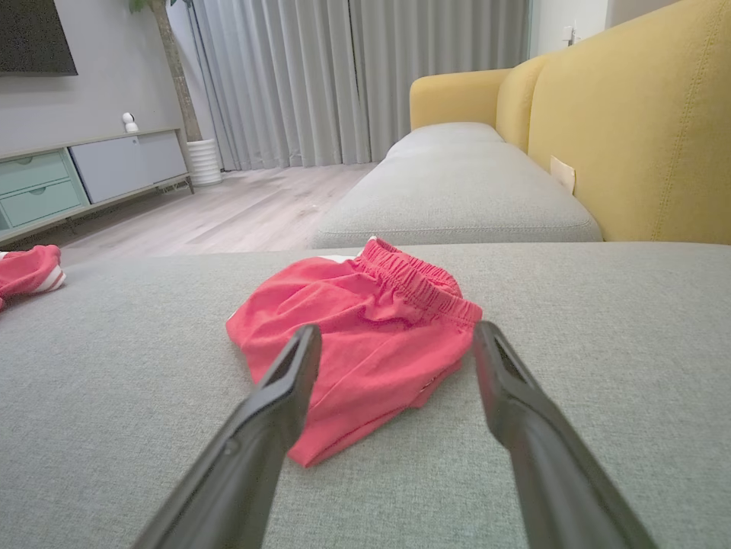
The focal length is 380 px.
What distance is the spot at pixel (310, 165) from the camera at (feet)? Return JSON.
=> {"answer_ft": 13.3}
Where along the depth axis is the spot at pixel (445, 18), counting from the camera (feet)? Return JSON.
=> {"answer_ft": 11.0}
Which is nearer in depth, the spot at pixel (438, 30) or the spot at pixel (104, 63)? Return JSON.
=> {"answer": "spot at pixel (104, 63)"}
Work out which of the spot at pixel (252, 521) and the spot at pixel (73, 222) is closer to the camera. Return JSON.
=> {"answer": "spot at pixel (252, 521)"}
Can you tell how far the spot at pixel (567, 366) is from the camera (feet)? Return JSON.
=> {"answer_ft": 0.8}
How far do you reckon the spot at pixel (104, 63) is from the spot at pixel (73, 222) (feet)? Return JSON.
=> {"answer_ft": 3.9}
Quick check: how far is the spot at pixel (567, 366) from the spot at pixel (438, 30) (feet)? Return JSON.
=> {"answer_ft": 12.7}
